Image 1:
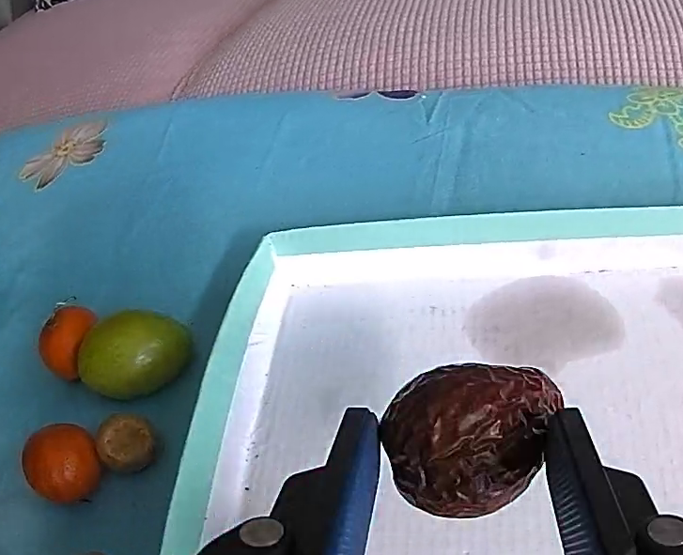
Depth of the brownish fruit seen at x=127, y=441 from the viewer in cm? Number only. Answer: 21
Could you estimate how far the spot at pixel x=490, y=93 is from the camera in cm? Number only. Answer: 33
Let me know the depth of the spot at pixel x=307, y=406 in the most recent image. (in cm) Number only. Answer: 21
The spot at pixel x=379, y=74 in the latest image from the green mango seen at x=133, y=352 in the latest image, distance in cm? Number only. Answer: 28
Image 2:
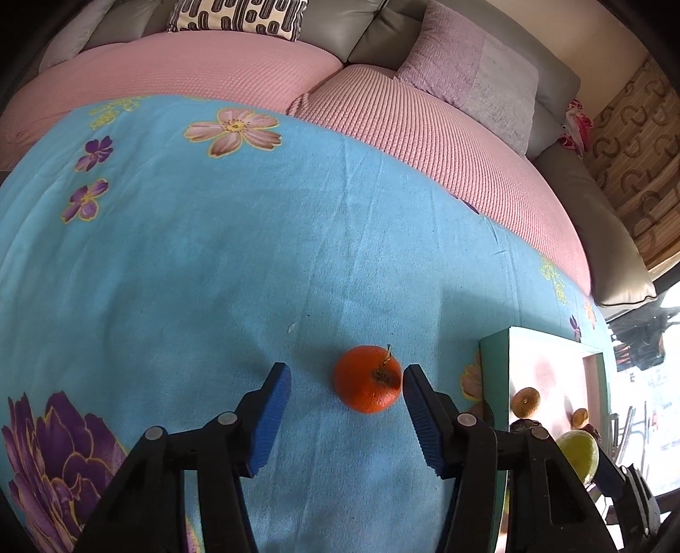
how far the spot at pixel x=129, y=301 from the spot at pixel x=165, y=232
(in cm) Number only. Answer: 5
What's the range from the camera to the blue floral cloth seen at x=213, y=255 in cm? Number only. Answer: 14
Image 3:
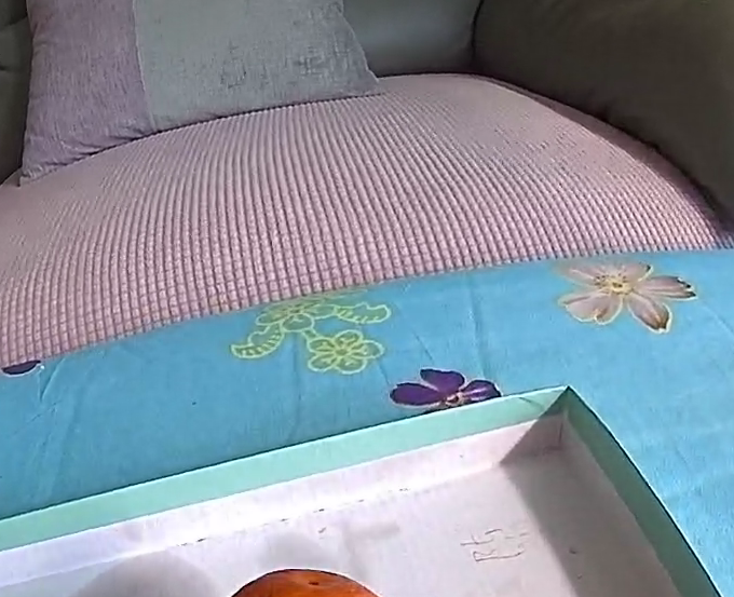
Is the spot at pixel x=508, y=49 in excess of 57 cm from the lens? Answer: Yes
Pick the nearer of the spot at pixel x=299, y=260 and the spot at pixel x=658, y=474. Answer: spot at pixel x=658, y=474
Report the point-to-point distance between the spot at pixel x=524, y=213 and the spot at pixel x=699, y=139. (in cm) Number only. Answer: 19
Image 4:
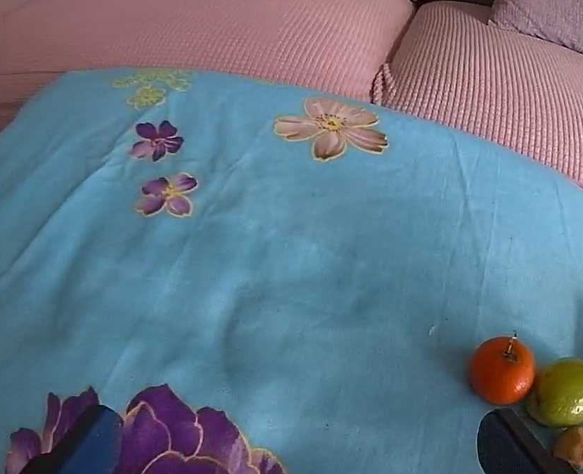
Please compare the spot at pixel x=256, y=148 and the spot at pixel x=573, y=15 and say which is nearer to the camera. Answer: spot at pixel x=256, y=148
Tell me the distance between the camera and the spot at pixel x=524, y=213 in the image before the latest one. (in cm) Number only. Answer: 46
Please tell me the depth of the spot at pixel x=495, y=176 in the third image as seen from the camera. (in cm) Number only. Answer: 49
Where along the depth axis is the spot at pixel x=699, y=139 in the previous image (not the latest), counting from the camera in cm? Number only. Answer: 50
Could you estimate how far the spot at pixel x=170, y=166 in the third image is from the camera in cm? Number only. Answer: 59
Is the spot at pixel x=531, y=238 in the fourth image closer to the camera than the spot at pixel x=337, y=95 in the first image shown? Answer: Yes
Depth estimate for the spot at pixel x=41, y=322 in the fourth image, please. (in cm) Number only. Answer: 21
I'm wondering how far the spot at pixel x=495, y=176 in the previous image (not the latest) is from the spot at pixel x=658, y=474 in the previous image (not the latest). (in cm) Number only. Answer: 30
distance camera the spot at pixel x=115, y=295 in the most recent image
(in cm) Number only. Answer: 23
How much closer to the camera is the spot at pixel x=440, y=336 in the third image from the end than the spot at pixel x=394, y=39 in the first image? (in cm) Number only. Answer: 24
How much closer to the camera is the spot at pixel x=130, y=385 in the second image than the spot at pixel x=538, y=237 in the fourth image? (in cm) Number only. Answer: 19
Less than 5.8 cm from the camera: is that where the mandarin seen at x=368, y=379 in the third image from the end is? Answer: No
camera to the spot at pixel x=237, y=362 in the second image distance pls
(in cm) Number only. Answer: 12
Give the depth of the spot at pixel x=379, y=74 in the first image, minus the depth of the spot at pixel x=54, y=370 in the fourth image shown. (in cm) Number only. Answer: 22
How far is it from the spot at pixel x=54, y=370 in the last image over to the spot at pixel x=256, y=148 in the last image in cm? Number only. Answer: 21
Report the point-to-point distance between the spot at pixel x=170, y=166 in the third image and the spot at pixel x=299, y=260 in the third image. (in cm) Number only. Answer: 23
